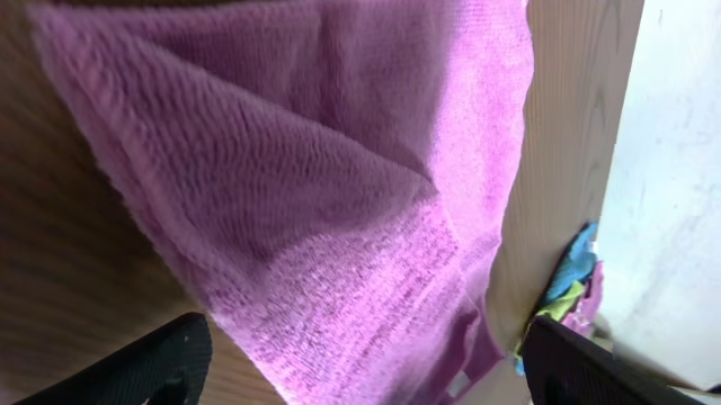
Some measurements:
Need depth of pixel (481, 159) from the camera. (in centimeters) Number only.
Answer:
20.6
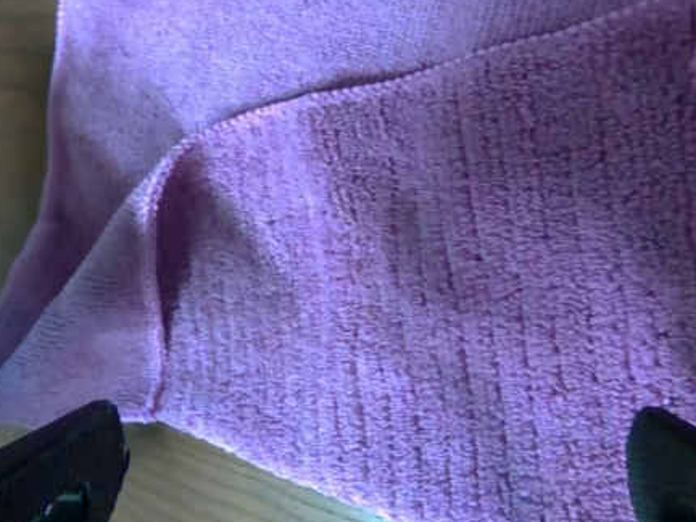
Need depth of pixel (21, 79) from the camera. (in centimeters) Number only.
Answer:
23.1
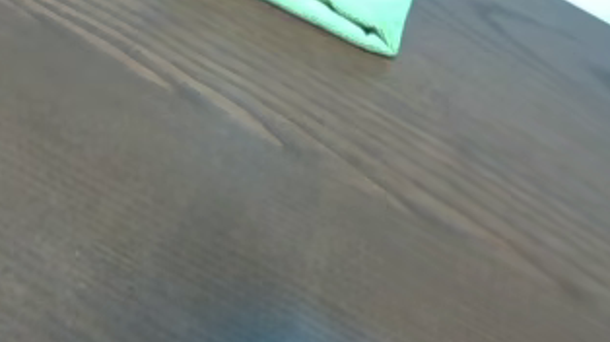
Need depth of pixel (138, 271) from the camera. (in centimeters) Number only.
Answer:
24.3
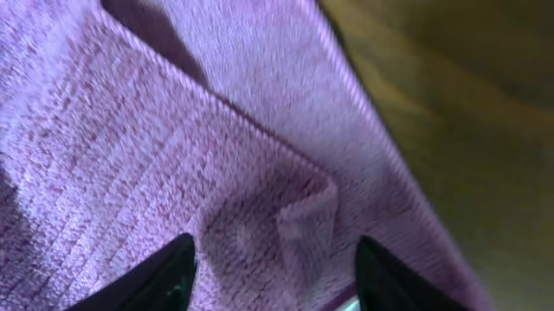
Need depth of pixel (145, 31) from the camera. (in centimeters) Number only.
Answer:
10.5
